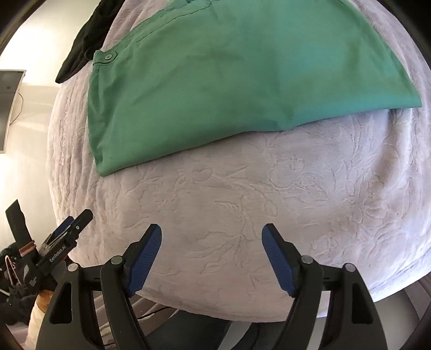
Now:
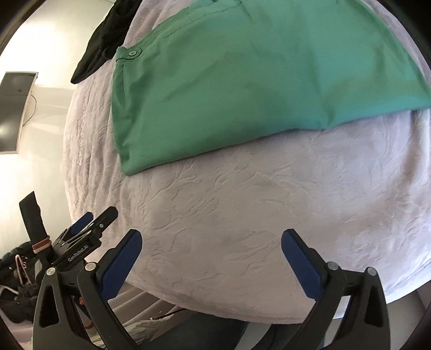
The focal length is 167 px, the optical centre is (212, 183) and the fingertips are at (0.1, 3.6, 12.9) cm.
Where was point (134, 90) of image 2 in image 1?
[107, 94]
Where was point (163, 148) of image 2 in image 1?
[129, 151]
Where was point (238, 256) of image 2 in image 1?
[197, 254]
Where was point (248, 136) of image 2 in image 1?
[203, 139]
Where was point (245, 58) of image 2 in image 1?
[208, 60]
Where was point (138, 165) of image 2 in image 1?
[109, 167]
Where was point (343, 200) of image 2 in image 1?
[302, 203]
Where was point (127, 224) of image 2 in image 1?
[103, 222]
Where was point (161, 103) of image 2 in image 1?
[131, 107]
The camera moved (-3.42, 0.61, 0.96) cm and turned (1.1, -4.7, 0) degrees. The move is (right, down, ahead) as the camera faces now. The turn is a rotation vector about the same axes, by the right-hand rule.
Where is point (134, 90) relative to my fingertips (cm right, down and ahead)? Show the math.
In image 1: (107, 94)
Lens distortion: too large to triangulate
Depth by eye: about 23.7 cm
Right of the camera: about -13.8 cm
Down from the camera: about -16.4 cm
From the fingertips = (right, down, depth) - fingertips = (-13.8, -16.4, 23.7) - (0.1, 3.6, 12.9) = (-13.9, -20.0, 10.8) cm
Between the fingers? no
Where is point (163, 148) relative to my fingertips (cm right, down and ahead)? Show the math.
In image 1: (129, 151)
Lens distortion: too large to triangulate
Depth by eye: about 21.8 cm
Right of the camera: about -6.7 cm
Down from the camera: about -4.8 cm
From the fingertips = (right, down, depth) - fingertips = (-6.7, -4.8, 21.8) - (0.1, 3.6, 12.9) = (-6.8, -8.4, 8.9) cm
Between the fingers? no
